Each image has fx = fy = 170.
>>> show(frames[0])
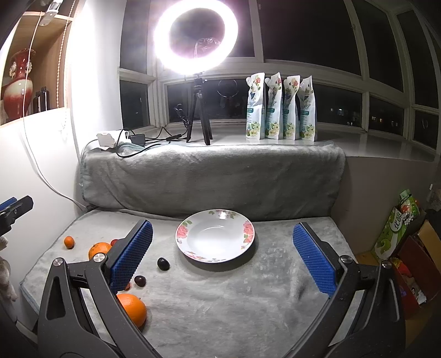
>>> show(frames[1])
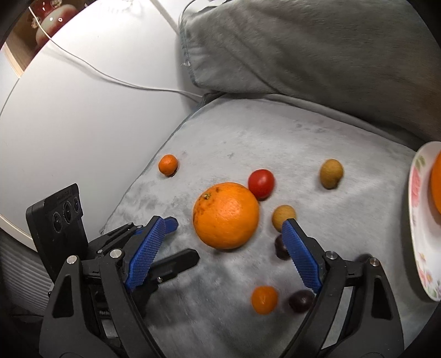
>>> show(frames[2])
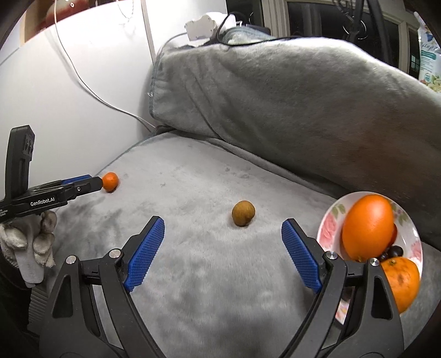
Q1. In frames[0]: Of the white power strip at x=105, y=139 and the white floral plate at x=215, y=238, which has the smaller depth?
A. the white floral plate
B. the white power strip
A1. A.

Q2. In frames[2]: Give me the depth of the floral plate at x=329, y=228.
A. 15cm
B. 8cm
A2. A.

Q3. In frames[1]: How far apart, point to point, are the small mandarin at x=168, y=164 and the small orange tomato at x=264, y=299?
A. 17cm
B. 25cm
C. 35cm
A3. B.

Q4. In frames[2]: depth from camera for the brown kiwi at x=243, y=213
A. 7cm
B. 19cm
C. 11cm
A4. B.

